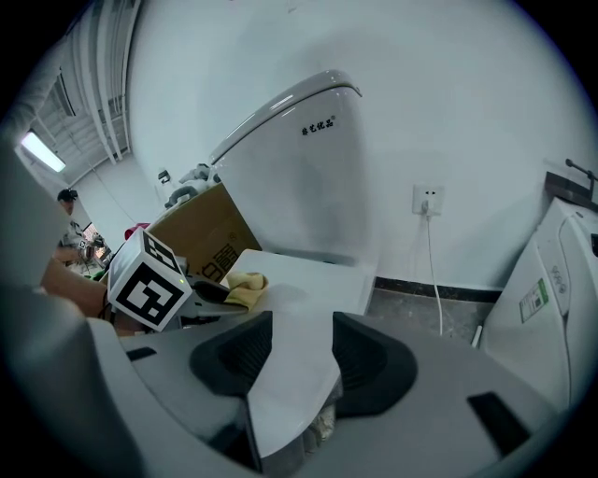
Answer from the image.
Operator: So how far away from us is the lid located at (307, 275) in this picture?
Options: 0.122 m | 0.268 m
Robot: 0.268 m
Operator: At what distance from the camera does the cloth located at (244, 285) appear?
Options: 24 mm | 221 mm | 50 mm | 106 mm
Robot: 221 mm
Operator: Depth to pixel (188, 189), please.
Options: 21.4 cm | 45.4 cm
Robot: 45.4 cm
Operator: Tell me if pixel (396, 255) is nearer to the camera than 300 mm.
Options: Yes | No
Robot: No
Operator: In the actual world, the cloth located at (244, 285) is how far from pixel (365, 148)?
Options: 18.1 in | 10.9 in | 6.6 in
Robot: 10.9 in
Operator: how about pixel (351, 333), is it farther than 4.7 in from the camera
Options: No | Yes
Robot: No
